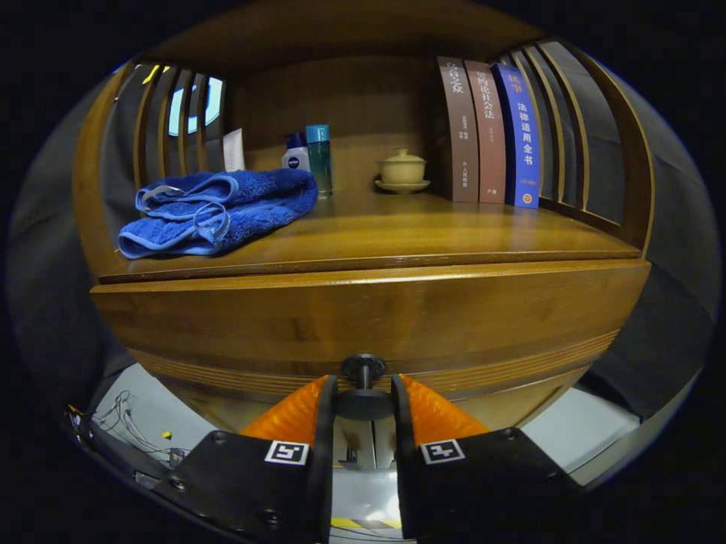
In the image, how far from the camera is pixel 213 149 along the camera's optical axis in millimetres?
327

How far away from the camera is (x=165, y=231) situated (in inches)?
6.06

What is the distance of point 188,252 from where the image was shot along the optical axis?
0.510 feet

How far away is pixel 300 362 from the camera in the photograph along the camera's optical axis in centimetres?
13.9

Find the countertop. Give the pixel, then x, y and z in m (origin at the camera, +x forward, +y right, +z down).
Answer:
(421, 234), at (0.160, 0.039, -0.029)

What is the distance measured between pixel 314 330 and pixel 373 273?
47 mm

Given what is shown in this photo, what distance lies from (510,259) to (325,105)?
444 millimetres

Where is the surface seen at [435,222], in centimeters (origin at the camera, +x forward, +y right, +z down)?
(19.0, 5.8, -4.6)

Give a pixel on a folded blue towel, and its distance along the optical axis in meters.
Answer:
(217,211), 0.163 meters

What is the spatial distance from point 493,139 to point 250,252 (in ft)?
1.029

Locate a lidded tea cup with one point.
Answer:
(402, 170)

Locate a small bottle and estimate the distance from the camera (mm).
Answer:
(295, 153), 356 mm

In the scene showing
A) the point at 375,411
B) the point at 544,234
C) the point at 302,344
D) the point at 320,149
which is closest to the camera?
the point at 375,411

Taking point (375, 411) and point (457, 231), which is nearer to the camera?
point (375, 411)

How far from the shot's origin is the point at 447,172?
0.966ft

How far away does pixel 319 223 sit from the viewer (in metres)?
0.210

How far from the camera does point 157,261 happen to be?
0.154m

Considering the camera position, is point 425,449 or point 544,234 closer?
point 425,449

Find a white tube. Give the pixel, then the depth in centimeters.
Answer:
(234, 149), 32.8 centimeters

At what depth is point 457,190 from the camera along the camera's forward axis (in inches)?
11.10

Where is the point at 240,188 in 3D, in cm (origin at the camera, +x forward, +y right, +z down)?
(17.3, -9.8, -7.8)

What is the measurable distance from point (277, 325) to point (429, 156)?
422 millimetres
